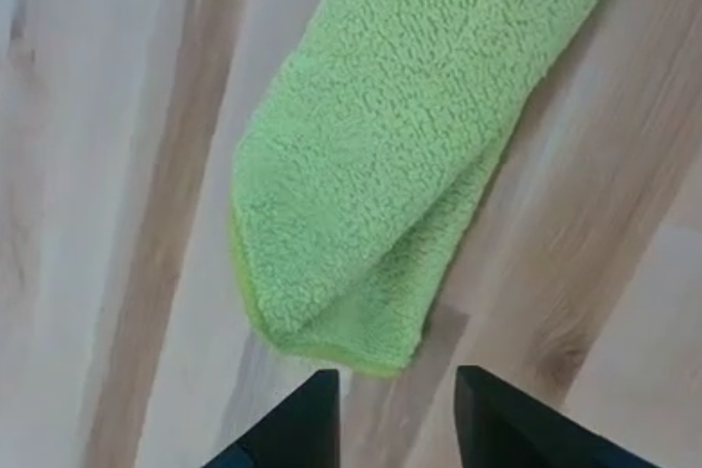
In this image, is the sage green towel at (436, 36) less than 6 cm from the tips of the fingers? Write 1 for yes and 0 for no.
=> 0
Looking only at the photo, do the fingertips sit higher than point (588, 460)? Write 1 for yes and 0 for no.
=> 1
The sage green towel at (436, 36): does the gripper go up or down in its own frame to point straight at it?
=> up
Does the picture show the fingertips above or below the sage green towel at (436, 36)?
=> below
